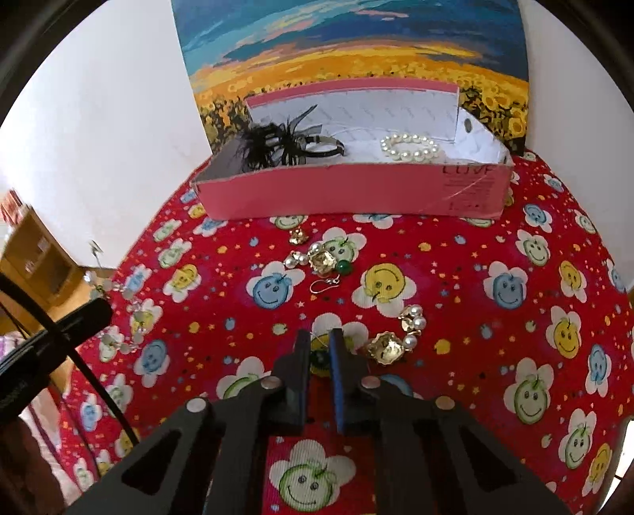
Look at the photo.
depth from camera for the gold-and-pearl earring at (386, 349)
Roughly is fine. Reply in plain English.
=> The estimated depth of the gold-and-pearl earring at (386, 349) from the camera is 0.12 m.
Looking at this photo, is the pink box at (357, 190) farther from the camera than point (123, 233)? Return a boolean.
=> false
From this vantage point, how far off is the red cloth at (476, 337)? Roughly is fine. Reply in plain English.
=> Seen from the camera, the red cloth at (476, 337) lies at a depth of 0.11 m.
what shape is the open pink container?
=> rectangular
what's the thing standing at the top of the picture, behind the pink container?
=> a painting of a yellow flower field
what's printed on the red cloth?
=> smiley-face flowers and small dots
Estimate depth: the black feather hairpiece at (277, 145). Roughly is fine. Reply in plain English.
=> The range from the camera to the black feather hairpiece at (277, 145) is 0.21 m.
